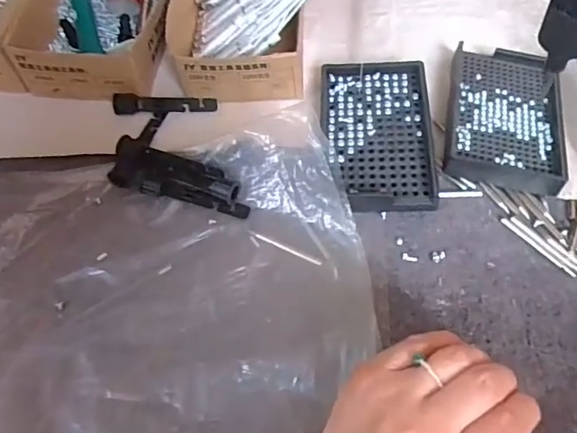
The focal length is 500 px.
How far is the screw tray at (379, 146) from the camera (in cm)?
40.4
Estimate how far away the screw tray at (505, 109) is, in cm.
41.8
